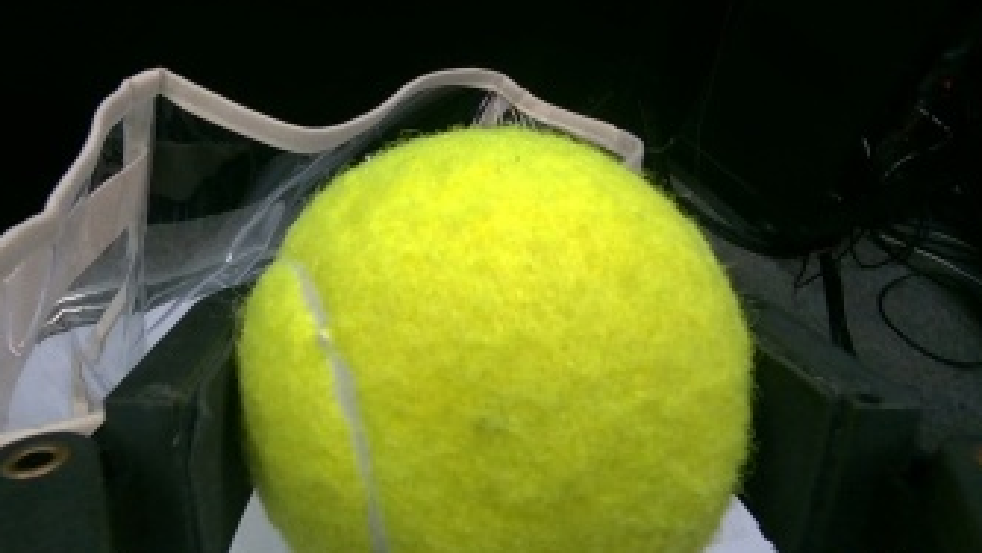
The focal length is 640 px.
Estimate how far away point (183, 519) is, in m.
0.069
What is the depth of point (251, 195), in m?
0.290
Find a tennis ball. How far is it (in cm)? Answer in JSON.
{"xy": [492, 348], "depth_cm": 6.2}
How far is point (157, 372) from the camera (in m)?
0.072
